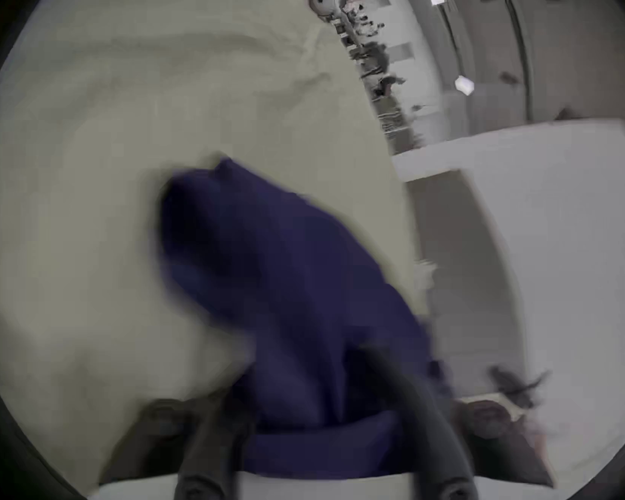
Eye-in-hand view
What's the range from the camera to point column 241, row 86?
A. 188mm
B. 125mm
B
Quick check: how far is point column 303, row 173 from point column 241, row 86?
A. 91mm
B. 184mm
A
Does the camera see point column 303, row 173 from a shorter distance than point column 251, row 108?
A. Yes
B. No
B
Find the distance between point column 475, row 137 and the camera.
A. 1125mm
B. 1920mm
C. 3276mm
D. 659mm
A
